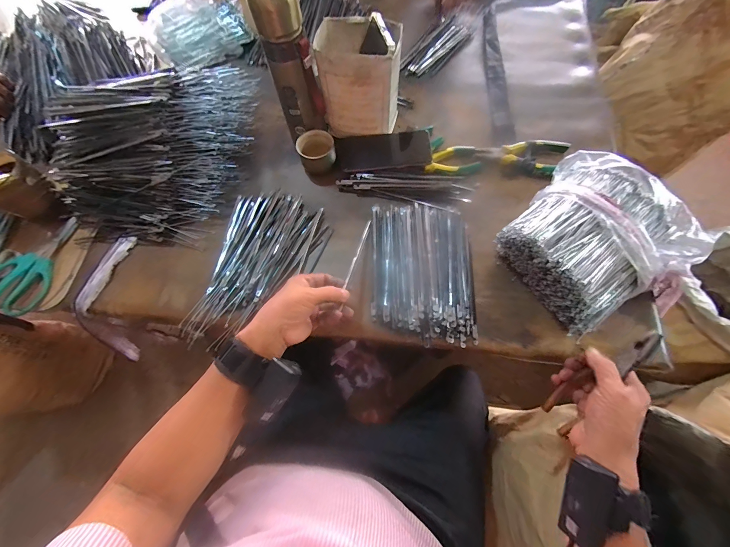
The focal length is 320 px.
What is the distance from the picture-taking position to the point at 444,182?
21.11 inches

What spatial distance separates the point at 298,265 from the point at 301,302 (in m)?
0.14

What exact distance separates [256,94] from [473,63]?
455 mm

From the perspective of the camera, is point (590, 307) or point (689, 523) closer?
point (590, 307)

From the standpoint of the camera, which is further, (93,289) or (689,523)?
(689,523)

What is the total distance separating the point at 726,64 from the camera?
68.0cm

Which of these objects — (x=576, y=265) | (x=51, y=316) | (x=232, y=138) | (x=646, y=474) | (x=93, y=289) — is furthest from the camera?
(x=51, y=316)

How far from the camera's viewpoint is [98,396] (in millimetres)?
1034

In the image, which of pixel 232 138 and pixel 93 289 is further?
pixel 232 138

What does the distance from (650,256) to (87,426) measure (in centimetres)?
150.6

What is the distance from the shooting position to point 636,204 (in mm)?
416

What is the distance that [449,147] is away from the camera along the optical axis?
55.7 centimetres

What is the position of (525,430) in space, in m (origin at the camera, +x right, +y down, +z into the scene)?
(0.289, 0.284, 0.568)

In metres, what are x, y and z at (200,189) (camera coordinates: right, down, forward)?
(-0.272, -0.139, 0.521)

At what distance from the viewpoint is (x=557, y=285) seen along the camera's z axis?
41.1cm

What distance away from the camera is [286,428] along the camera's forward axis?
487 mm

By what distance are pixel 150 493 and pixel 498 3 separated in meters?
1.05

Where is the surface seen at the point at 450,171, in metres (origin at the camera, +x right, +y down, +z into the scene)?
(0.148, -0.177, 0.547)

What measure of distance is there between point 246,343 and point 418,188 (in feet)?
1.19

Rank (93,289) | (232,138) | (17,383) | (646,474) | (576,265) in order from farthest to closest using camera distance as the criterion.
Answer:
1. (17,383)
2. (646,474)
3. (232,138)
4. (93,289)
5. (576,265)

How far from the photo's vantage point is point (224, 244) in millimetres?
504

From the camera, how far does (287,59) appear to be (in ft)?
1.47

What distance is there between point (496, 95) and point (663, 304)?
1.499 ft
